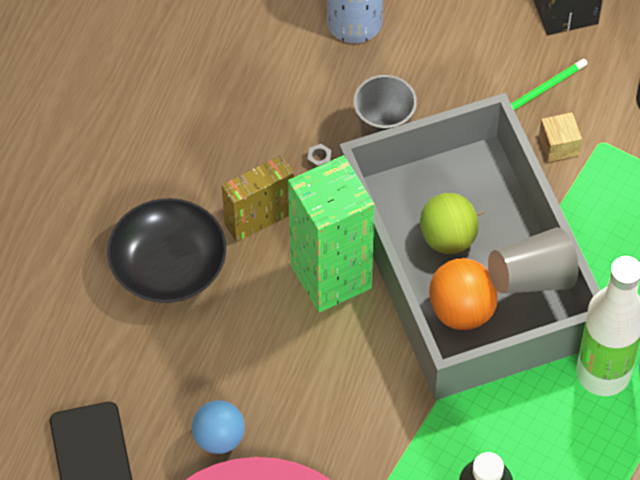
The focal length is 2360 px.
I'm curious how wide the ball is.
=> 0.06 meters or so.
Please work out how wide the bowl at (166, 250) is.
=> It measures about 0.13 meters.
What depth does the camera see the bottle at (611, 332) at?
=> The bottle at (611, 332) sits about 2.45 meters away.
